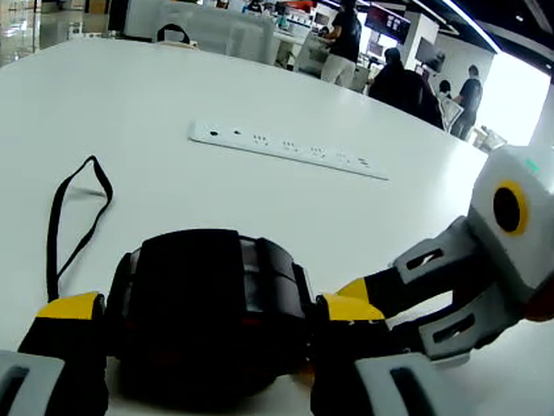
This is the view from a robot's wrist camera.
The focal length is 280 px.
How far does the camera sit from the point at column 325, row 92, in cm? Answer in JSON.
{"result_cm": 73.5}

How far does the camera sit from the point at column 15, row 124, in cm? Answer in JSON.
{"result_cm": 20.0}

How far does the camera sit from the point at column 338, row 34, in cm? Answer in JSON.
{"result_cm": 232.2}

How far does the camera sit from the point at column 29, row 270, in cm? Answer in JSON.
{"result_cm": 11.8}

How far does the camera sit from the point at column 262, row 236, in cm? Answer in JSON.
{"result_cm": 22.2}

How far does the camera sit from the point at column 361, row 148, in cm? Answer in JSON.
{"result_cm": 46.1}

